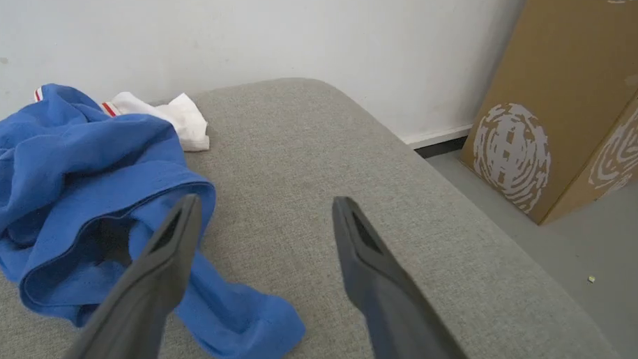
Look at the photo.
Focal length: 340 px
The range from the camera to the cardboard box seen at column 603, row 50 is 0.571 m.
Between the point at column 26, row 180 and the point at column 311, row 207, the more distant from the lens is the point at column 311, row 207.
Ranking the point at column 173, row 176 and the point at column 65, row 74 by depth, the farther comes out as the point at column 65, row 74.
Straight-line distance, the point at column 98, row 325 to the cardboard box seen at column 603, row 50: 0.733 m.
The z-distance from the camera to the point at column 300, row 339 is 0.208 m.
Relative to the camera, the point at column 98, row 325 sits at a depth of 0.060 m.
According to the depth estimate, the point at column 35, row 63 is 0.421 m from the camera.
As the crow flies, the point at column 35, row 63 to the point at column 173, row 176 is 0.397 m.
